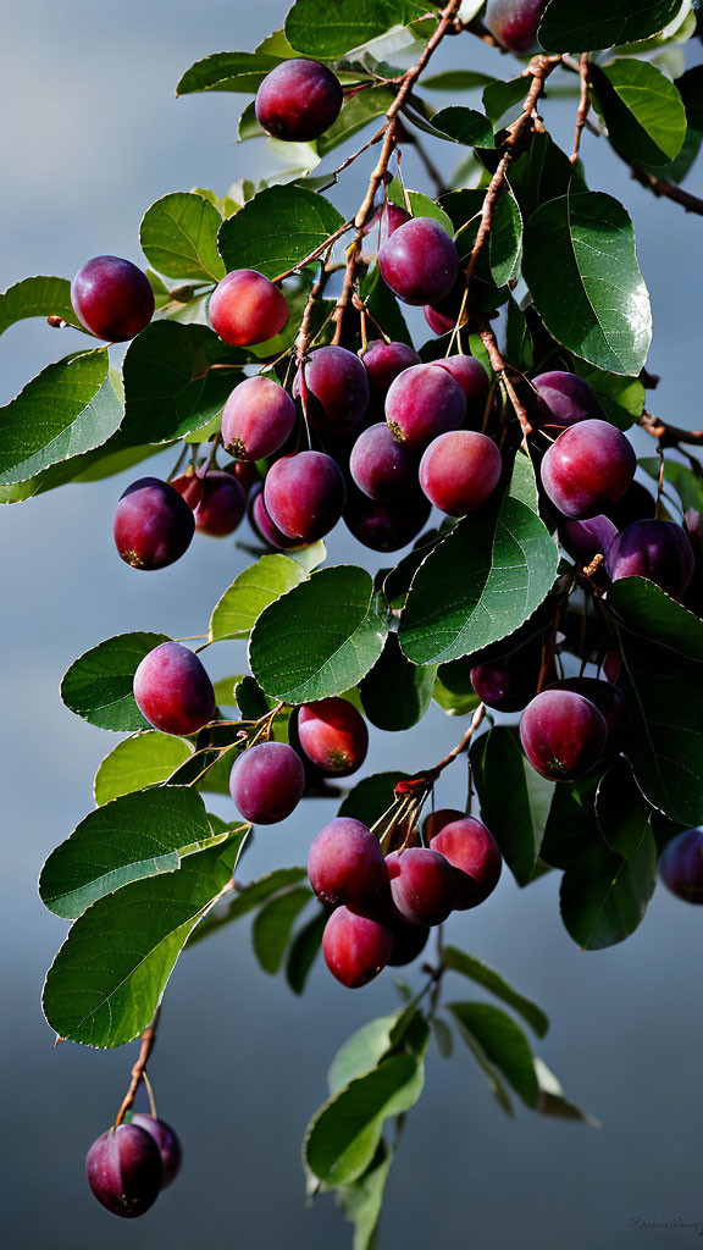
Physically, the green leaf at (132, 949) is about 66 millimeters in length.
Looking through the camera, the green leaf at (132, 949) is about 336 millimeters away.
